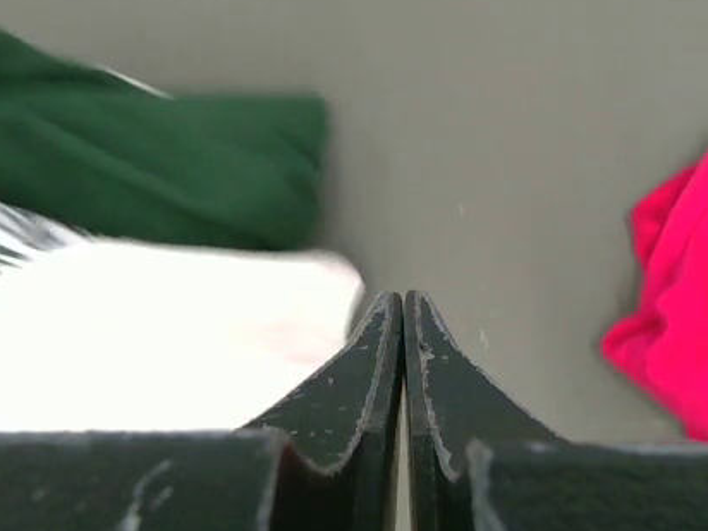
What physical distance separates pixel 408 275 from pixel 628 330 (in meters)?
0.14

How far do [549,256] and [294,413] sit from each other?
36.5cm

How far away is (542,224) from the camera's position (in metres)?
0.43

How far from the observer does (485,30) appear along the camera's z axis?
1.544 feet

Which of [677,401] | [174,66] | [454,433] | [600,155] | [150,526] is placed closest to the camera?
[150,526]

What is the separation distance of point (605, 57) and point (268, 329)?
296mm

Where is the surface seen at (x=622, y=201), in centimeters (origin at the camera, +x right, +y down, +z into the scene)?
(17.5, -4.1, 42.2)

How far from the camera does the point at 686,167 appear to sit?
0.42m

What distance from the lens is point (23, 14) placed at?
558 mm

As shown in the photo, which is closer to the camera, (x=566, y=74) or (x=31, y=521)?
(x=31, y=521)

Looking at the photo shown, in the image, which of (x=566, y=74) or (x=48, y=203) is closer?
(x=48, y=203)

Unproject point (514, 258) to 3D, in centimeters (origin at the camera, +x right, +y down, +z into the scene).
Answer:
(10.4, -0.5, 42.9)

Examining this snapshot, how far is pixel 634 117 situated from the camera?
43.3 centimetres

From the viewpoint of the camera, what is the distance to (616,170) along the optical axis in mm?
428

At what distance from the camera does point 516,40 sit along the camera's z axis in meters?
0.46

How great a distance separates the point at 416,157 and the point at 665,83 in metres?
0.18

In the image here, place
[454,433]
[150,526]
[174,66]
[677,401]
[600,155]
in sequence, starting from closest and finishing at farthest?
1. [150,526]
2. [454,433]
3. [677,401]
4. [600,155]
5. [174,66]

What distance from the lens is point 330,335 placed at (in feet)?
1.24

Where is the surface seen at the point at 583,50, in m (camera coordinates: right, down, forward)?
(0.162, -0.152, 0.452)

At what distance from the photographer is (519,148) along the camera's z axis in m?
0.45

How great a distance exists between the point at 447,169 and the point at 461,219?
0.121 ft

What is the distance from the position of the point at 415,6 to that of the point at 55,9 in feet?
0.96
